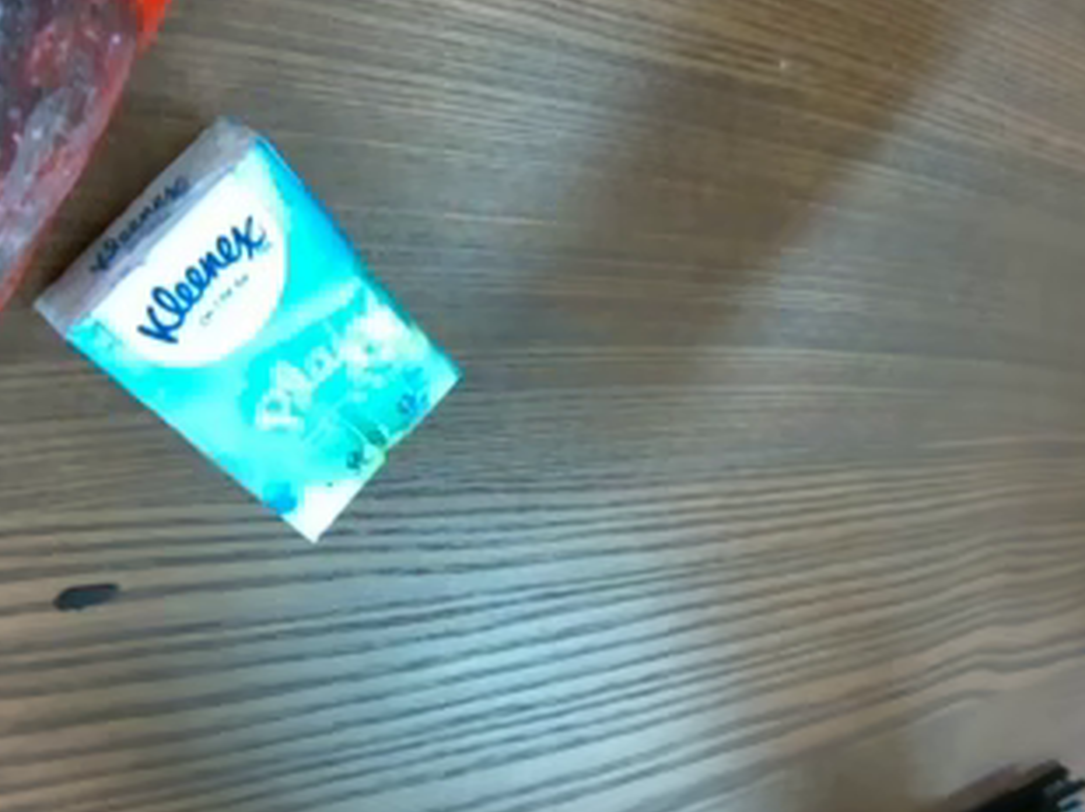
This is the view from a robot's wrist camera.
**Question:** Turning the image 90 degrees clockwise, in which half would the teal tissue pack land, bottom or top?
(A) top (B) bottom
**Answer:** (A) top

**Question:** If an object at the centre and the teal tissue pack were listed from right to left, would the teal tissue pack be listed before or after the centre object?
(A) after (B) before
**Answer:** (A) after

